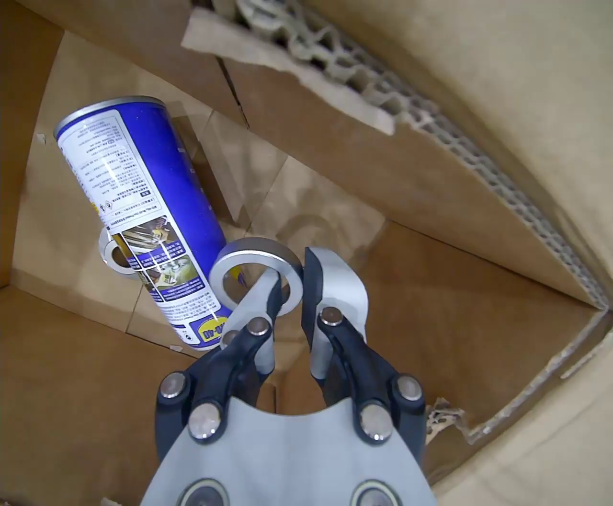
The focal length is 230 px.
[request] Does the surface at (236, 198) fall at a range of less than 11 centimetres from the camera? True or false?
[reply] false
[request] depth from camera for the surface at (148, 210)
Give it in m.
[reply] 0.129 metres
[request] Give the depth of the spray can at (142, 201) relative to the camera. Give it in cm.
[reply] 12.7 centimetres
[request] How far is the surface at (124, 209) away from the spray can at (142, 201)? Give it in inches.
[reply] 0.4 inches
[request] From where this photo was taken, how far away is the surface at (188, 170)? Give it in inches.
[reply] 5.6 inches
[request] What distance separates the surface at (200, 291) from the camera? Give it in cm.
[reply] 15.3 centimetres
